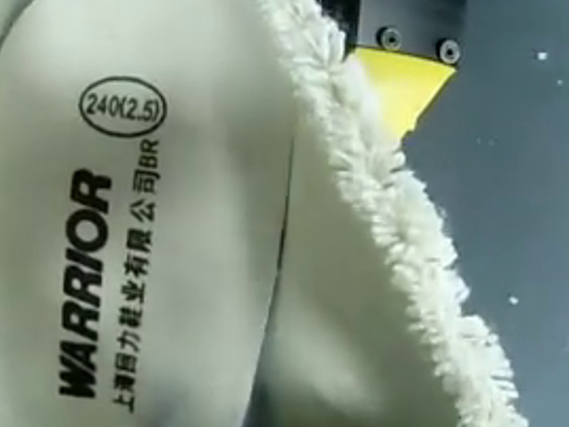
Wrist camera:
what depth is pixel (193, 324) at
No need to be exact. Pixel (193, 324) sits about 9 cm away.
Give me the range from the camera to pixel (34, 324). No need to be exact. Close to 9 cm.
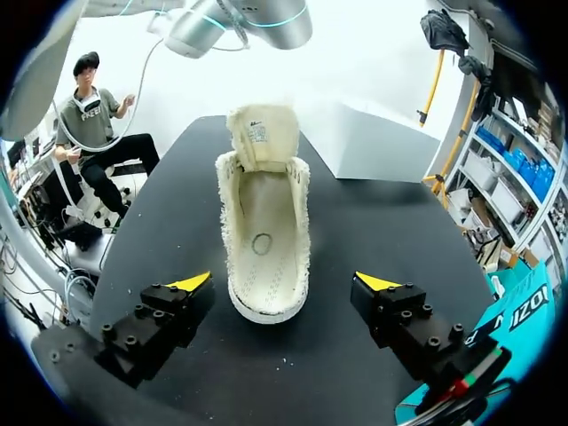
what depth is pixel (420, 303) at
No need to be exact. Pixel (420, 303) sits about 6 cm away.
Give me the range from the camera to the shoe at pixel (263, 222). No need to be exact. Close to 23 cm.
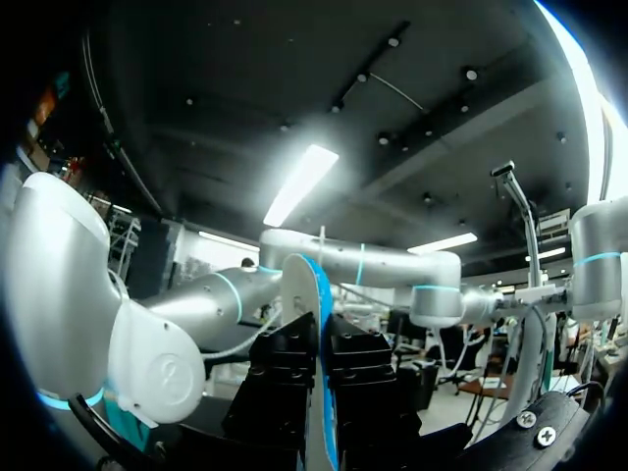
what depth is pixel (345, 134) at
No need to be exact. Pixel (345, 134) sits about 200 cm away.
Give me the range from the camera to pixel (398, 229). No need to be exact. Close to 364 cm.
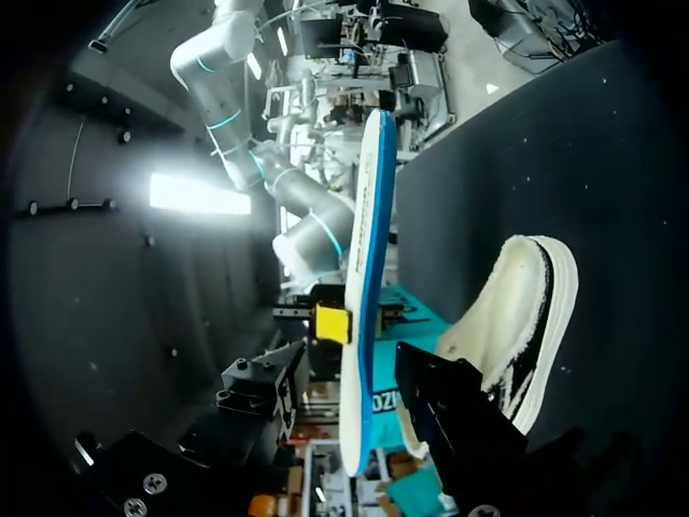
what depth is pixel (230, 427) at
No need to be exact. Pixel (230, 427) sits about 5 cm away.
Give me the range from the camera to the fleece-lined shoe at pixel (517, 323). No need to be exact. Close to 14 cm.
